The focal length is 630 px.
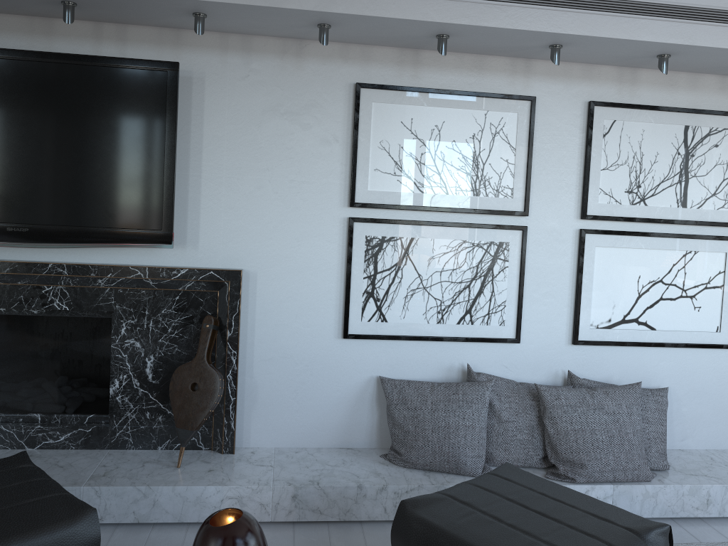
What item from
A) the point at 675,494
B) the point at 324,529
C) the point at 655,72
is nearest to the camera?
the point at 324,529

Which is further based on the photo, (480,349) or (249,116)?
(480,349)

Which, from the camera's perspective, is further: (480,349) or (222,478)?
(480,349)

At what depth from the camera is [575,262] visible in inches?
111

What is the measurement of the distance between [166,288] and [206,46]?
1004 millimetres

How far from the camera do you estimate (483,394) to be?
8.49 feet

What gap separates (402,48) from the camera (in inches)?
106

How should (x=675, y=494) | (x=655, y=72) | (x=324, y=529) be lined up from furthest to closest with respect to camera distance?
(x=655, y=72) > (x=675, y=494) > (x=324, y=529)

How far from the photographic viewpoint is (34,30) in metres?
2.50

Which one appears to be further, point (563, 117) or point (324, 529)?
point (563, 117)

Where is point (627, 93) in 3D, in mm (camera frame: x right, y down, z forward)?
(1177, -689, 2816)

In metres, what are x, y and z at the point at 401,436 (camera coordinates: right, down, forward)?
(0.15, 0.77, 2.59)

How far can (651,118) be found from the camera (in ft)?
9.24

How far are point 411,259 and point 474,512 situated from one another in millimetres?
1211

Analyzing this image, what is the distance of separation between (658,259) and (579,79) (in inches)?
34.9

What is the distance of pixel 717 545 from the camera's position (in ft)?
7.74

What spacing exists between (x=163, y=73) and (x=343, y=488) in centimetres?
173

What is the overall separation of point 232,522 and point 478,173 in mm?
1901

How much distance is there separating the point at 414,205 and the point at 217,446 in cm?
131

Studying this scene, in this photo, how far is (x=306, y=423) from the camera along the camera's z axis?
2.72 m

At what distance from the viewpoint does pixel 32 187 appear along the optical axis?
242 centimetres

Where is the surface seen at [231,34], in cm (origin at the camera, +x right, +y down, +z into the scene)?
(-55, -88, 259)

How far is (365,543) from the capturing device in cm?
225
